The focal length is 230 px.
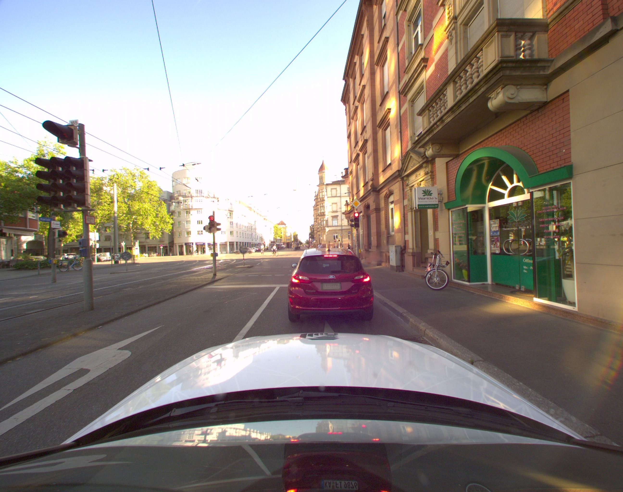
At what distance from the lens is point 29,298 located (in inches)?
283

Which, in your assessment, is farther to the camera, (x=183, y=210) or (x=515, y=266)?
(x=183, y=210)

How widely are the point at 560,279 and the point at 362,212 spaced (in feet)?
45.4

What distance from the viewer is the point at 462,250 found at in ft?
24.1

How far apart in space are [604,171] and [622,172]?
22 cm

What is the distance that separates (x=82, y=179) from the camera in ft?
16.5

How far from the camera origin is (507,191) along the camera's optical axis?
5.89 m

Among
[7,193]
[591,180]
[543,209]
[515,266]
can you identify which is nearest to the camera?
[591,180]

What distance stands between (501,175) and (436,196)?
1.84 m

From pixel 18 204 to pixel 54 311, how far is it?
25038 millimetres

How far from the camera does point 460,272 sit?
742 centimetres

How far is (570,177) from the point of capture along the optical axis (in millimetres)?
3944

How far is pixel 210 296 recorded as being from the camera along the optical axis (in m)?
7.09

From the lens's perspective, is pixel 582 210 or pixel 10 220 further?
pixel 10 220

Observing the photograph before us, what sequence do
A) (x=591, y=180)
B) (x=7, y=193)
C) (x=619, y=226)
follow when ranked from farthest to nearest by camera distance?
(x=7, y=193) > (x=591, y=180) > (x=619, y=226)

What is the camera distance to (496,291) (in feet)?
20.4

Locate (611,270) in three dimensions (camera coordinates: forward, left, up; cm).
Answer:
(346, -439, -38)

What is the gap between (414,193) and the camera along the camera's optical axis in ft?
25.1

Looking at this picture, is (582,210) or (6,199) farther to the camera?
(6,199)

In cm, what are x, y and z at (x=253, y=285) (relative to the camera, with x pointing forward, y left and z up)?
(901, 241, -157)

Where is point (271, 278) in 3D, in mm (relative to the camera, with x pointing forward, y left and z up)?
(11132, 2096, -1582)

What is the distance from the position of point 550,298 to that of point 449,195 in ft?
12.6

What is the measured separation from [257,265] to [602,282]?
56.9 ft
